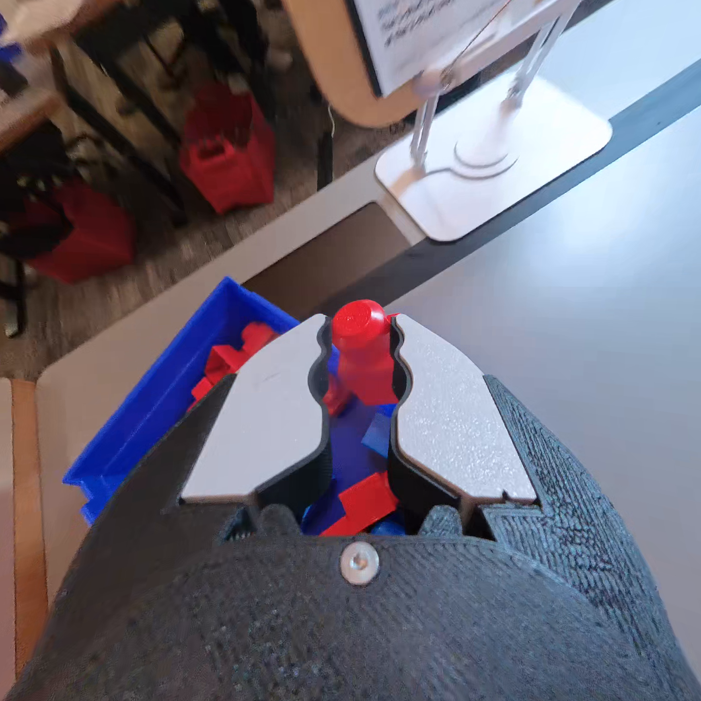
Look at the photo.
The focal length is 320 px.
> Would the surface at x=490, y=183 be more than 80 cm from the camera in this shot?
no
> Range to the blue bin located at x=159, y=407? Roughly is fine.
30 cm
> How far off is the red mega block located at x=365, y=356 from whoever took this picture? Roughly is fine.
15 cm
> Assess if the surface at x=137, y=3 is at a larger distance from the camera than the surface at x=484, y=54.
yes
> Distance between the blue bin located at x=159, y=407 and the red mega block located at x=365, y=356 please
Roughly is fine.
24 cm
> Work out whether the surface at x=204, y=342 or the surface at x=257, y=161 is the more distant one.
the surface at x=257, y=161
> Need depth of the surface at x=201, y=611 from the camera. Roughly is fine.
5 cm
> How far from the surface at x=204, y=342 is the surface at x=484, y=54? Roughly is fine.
31 cm
